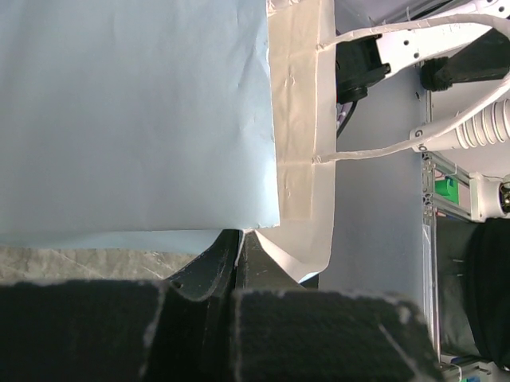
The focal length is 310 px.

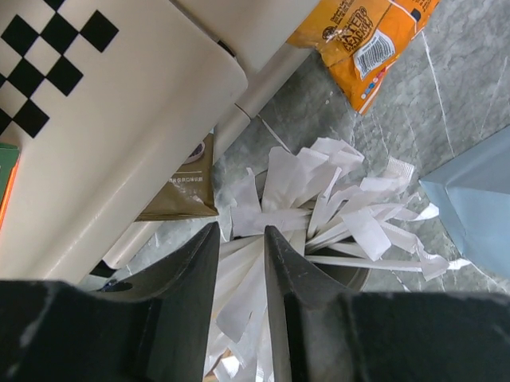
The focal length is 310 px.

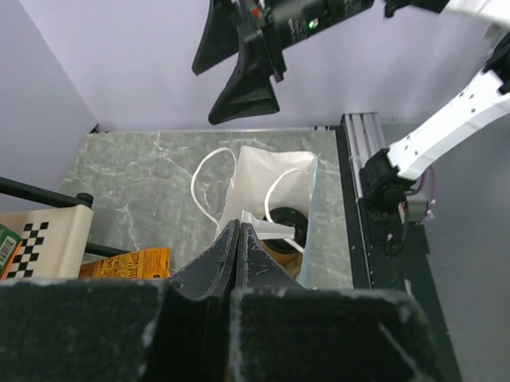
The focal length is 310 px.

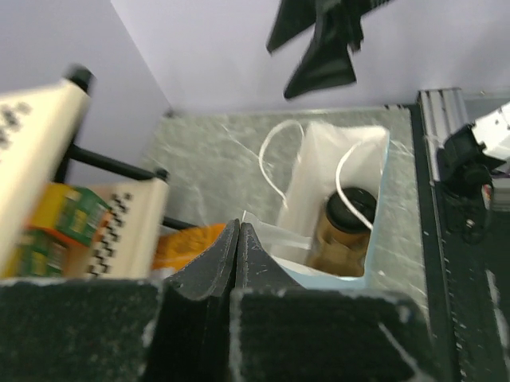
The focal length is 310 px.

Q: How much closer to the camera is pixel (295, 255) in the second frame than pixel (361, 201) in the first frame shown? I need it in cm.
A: 51.6 cm.
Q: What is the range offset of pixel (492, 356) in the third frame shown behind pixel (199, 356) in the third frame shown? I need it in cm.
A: 45.8 cm.
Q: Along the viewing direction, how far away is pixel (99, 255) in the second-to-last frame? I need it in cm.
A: 61.9 cm.
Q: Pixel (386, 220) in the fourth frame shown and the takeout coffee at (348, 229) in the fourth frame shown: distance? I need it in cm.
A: 16.6 cm.
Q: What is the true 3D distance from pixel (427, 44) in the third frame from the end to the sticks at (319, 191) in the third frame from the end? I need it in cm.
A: 29.4 cm.
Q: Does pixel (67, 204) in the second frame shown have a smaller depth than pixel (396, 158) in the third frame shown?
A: Yes.
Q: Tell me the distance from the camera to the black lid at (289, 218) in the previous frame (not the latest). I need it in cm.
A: 54.5 cm.
